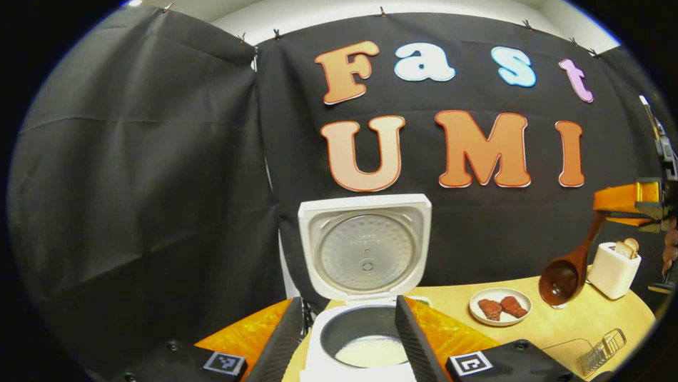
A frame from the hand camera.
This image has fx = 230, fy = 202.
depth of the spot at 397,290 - 17 in
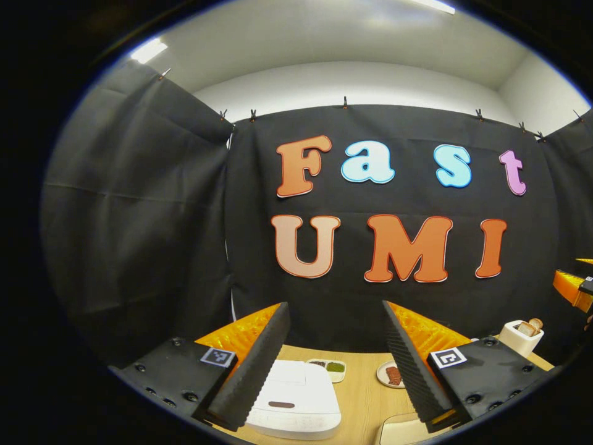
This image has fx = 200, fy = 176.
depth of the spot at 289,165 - 38 in
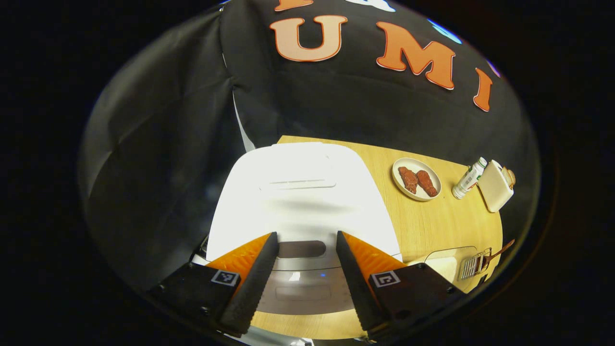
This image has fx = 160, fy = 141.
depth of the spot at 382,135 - 24 in
